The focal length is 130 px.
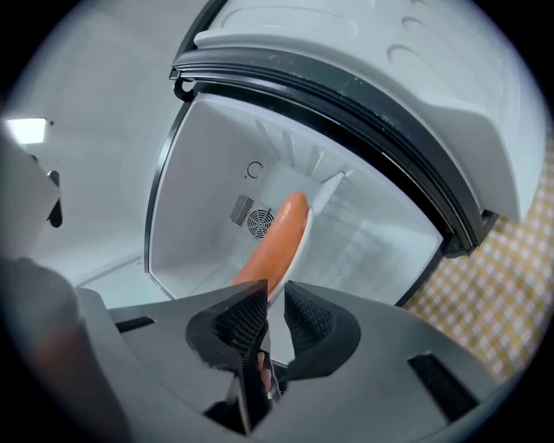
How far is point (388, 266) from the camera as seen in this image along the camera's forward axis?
0.185 metres

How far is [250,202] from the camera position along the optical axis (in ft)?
1.203

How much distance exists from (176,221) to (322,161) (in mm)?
294

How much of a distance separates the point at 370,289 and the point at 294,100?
301 millimetres

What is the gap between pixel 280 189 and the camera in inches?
13.59

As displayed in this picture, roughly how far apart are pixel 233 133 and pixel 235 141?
0.026 meters

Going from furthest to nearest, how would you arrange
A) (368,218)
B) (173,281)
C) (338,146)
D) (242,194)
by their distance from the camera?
1. (242,194)
2. (368,218)
3. (173,281)
4. (338,146)

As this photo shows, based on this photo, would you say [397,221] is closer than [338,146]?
No

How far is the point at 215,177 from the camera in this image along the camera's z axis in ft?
0.940

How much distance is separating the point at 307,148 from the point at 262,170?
0.695 ft

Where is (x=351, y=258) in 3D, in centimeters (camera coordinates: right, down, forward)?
(19.2, 10.1, 30.3)

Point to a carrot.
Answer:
(276,238)

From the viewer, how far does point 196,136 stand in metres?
0.173

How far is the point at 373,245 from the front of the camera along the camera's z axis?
250mm

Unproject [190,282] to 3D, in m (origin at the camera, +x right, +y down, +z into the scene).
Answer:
(-0.212, 0.156, 0.269)

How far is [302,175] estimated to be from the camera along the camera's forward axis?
0.323m

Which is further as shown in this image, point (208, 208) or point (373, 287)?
point (208, 208)

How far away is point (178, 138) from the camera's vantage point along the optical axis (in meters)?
0.152
